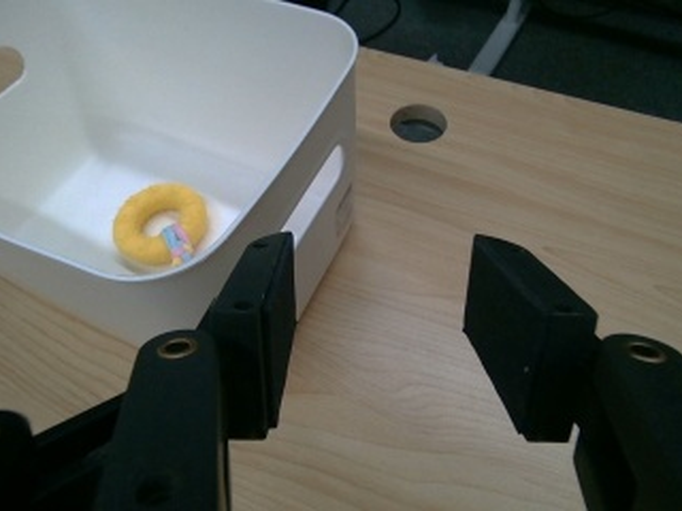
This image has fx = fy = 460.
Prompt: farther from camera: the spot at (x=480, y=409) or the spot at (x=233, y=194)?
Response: The spot at (x=233, y=194).

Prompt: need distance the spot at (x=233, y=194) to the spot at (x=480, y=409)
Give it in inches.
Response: Approximately 9.4 inches.

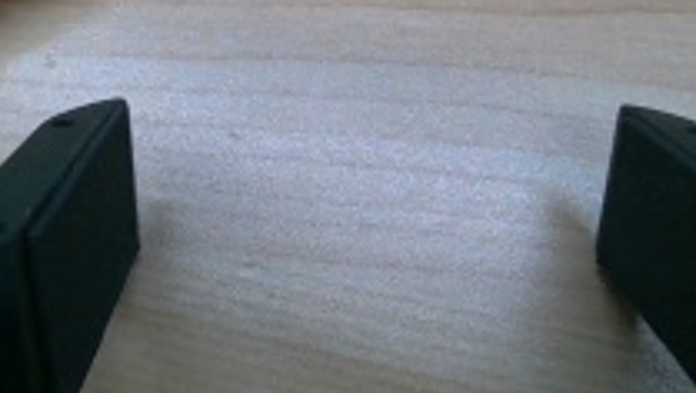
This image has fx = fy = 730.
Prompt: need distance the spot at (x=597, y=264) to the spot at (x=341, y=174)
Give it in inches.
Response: Approximately 1.5 inches.

